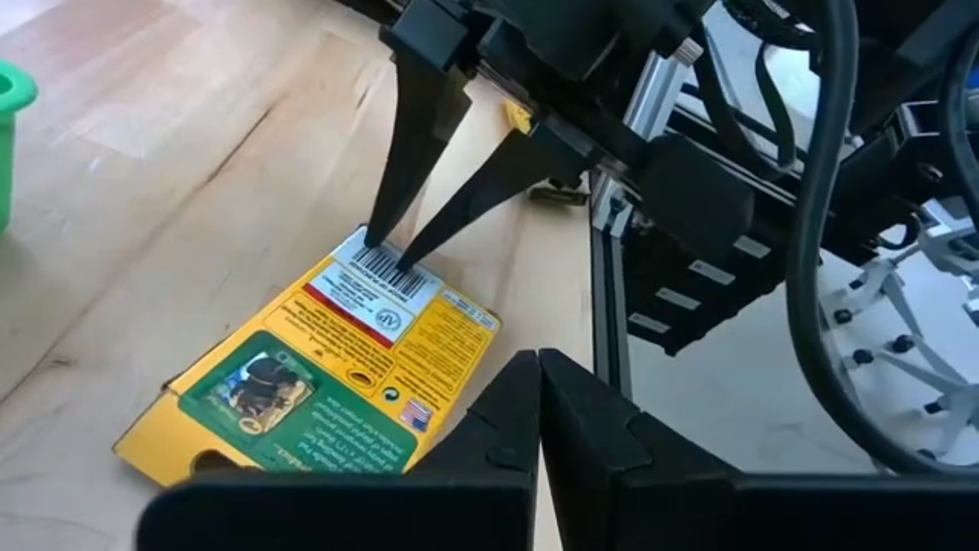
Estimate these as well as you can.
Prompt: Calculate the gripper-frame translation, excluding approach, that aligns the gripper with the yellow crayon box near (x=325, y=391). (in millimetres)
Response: Left by 66 mm, down by 36 mm

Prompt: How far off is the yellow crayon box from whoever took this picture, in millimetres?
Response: 164 mm

